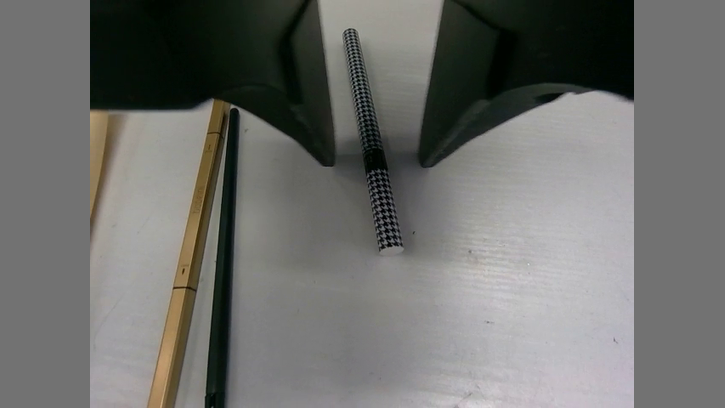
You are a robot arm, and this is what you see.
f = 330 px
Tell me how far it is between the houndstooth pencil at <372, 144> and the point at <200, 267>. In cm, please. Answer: About 8.7 cm
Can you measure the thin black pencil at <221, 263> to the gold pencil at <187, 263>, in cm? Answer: About 1.3 cm
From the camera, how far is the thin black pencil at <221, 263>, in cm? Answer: About 12.9 cm
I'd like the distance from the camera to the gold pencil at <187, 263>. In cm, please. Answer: About 12.9 cm
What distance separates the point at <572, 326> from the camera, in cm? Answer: About 11.3 cm
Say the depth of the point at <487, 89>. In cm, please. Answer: About 6.9 cm
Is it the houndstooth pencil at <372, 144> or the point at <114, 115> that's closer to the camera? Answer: The houndstooth pencil at <372, 144>
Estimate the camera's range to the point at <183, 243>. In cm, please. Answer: About 13.4 cm
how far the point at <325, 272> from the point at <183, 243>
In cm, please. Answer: About 6.0 cm
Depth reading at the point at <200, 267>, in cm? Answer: About 13.1 cm
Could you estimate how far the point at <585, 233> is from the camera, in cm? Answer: About 12.8 cm
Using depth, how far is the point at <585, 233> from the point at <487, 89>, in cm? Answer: About 9.2 cm
